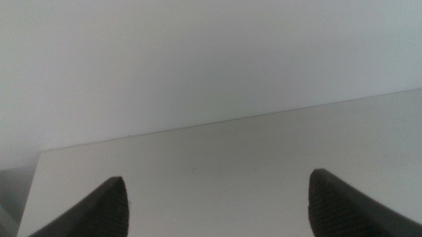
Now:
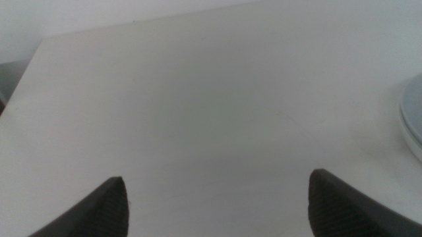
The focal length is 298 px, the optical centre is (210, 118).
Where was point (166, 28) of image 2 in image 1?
[160, 148]
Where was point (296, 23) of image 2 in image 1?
[278, 154]
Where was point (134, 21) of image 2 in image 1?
[129, 135]
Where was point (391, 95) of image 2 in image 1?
out of view
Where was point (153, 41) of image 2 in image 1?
[148, 168]
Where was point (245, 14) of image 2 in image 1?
[233, 134]
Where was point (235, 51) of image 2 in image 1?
[222, 192]
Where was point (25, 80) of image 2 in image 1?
[27, 216]
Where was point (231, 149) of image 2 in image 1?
out of view
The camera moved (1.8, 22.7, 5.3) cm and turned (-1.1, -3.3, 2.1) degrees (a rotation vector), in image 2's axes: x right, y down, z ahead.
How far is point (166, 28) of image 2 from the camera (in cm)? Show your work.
Same point in image 1: (160, 148)
Lens distortion: small
Without the rotation = (160, 148) rotated by (1.1, 3.3, -2.1) degrees = (179, 143)
Shift in y = 143 - 28 = 115 px
Pixels from centre = 143 - 118 = 25 px
Depth = (focal length · move down - pixels from centre · move ahead) / shift = (298 · 22.7 - 25 · 5.3) / 115 = (6764.6 - 132.5) / 115 = 6632.1 / 115 = 57.7 cm
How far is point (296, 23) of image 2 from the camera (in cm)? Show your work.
Same point in image 1: (278, 154)
Lens distortion: small
Without the rotation = (278, 154) rotated by (1.1, 3.3, -2.1) degrees = (297, 146)
Shift in y = 146 - 23 = 123 px
Pixels from centre = 146 - 118 = 28 px
Depth = (focal length · move down - pixels from centre · move ahead) / shift = (298 · 22.7 - 28 · 5.3) / 123 = (6764.6 - 148.4) / 123 = 6616.2 / 123 = 53.8 cm
